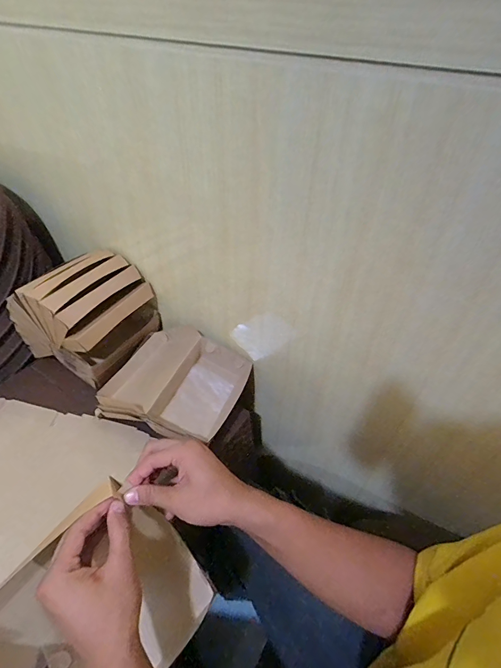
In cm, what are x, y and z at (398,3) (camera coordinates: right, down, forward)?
(13.3, -29.8, 32.1)

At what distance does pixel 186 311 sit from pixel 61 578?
48.4cm

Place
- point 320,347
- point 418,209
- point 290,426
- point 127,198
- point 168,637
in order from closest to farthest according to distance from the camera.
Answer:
point 418,209, point 168,637, point 320,347, point 127,198, point 290,426

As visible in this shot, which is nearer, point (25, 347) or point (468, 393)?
point (468, 393)

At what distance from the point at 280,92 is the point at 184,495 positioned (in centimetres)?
43.4

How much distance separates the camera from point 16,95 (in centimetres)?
63.7

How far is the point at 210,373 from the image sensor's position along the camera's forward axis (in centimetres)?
70.1

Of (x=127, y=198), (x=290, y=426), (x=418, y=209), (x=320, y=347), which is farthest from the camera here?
(x=290, y=426)

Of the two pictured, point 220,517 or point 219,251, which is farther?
point 219,251

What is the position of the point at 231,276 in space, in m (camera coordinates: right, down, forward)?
(-0.031, -0.095, 0.589)

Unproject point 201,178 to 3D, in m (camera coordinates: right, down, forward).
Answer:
(-0.069, -0.219, 0.504)

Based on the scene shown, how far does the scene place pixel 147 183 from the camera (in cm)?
58.4

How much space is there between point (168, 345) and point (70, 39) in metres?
0.491

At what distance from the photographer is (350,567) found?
0.380 metres

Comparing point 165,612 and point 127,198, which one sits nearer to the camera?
point 165,612

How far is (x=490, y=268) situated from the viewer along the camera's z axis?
0.354m

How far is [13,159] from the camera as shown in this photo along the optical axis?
76.4 cm

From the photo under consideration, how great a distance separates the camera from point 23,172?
77.1 centimetres

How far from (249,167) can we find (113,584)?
466mm

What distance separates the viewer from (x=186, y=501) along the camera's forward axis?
1.199ft

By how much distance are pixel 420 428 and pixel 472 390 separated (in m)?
0.112

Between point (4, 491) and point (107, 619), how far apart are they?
353 millimetres

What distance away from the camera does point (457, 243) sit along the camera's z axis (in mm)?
360
